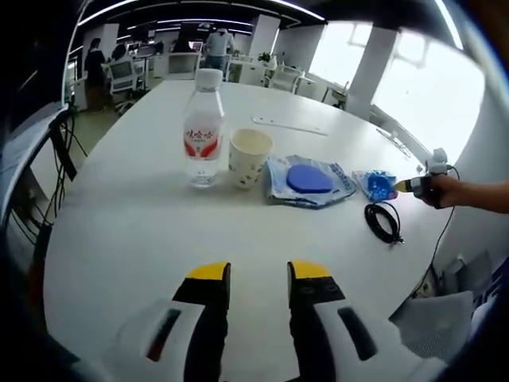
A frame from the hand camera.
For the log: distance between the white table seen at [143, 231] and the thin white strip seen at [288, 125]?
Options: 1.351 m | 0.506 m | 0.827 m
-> 0.506 m
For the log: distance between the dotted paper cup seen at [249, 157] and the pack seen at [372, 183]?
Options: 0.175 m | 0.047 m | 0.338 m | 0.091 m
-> 0.338 m
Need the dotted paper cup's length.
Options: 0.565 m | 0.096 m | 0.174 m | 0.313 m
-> 0.096 m
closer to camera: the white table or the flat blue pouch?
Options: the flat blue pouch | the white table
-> the white table
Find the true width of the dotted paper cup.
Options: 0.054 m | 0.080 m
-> 0.054 m
